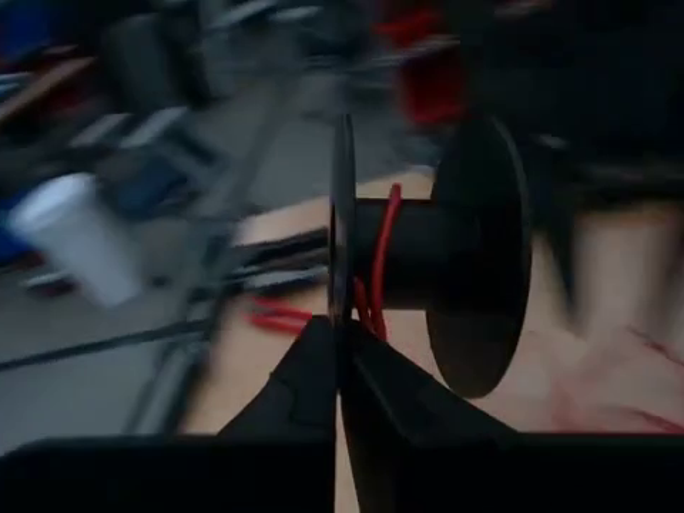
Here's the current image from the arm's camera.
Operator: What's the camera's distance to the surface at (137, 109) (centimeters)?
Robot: 199cm
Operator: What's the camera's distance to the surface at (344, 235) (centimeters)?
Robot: 10cm
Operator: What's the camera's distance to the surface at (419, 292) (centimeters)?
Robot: 12cm
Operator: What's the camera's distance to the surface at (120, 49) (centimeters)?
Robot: 194cm
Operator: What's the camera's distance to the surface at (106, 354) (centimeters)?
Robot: 204cm
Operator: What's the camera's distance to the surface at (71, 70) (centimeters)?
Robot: 319cm
